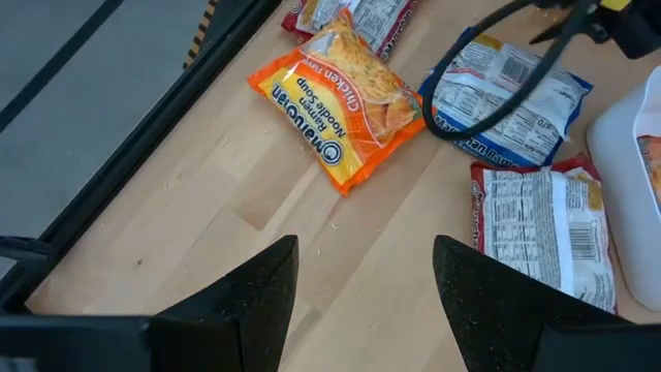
**Which object has less sideways clearance from the picture's right border, the orange packet at (347, 102) or the blue Maruchan packet at (488, 72)?**
the blue Maruchan packet

**For a narrow frame that holds only half the photo, left or right, which half should go in so the blue Maruchan packet at (488, 72) is included?**
right

